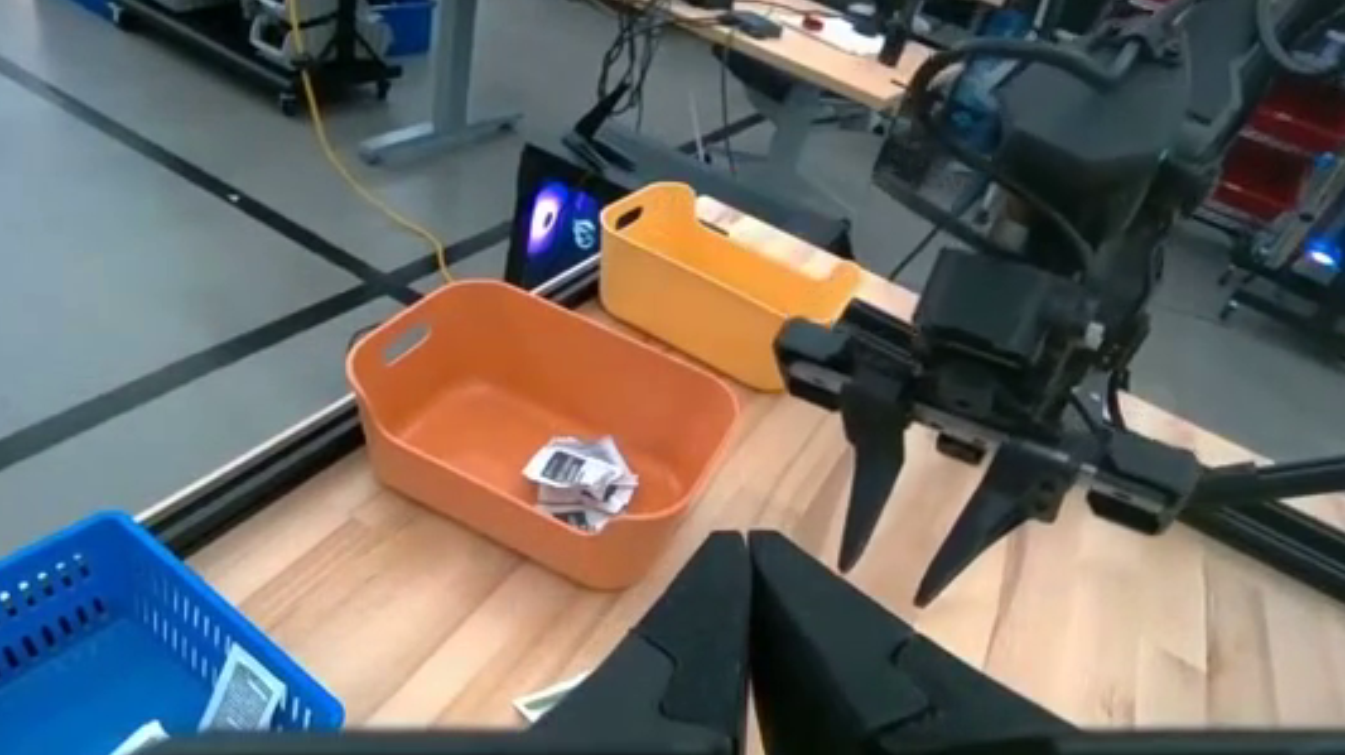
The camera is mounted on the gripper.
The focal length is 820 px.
To get to the blue bin at (59,650) in this view, which way must the orange bin at (485,374) slide, left or right?
Answer:
left
The orange bin at (485,374) is fixed. To meet it, should the blue bin at (59,650) go farther from the camera or closer to the camera? Reply with one of those two words.
Answer:
farther
To get the orange bin at (485,374) onto the blue bin at (59,650), is the required image direction down or up?
Answer:
down
